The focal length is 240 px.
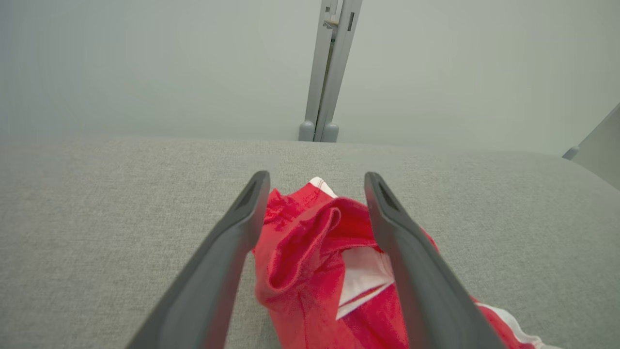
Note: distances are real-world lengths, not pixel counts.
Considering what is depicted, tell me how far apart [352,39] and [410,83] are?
193 mm

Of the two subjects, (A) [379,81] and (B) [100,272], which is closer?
(B) [100,272]

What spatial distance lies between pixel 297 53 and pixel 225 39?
0.149 meters

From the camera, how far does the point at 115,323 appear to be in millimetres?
143

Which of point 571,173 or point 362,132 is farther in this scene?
point 362,132

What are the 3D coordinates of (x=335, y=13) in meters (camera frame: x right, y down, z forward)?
(0.052, -0.311, 0.476)

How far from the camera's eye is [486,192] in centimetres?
30.6

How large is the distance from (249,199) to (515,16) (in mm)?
743

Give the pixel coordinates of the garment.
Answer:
(310,242)

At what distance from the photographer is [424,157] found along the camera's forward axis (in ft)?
1.168

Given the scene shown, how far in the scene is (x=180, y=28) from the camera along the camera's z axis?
457mm

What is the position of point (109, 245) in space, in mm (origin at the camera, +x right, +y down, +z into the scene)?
(-158, 62, 179)

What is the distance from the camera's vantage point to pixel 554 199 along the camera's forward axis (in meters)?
0.322

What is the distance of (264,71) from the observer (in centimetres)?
53.4

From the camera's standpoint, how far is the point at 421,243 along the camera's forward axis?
70mm

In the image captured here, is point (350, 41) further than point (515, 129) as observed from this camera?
No

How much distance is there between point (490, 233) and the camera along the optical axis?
0.247 m

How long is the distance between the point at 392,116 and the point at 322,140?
0.206 metres
